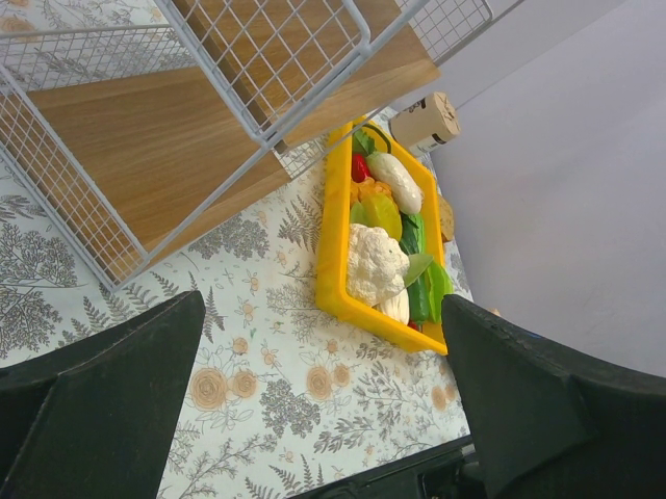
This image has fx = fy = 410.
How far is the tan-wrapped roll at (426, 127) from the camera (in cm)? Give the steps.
Real size: about 10.1 cm
Opposite edges: (413, 105), (438, 146)
Size in pixels = sqrt((438 - 413)^2 + (146 - 105)^2) = 48 px
Depth = focal length * real size / size in pixels = 410 * 10.1 / 48 = 86.3 cm
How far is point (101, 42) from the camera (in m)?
0.453
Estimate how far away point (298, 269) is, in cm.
53.9
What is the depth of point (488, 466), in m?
0.107
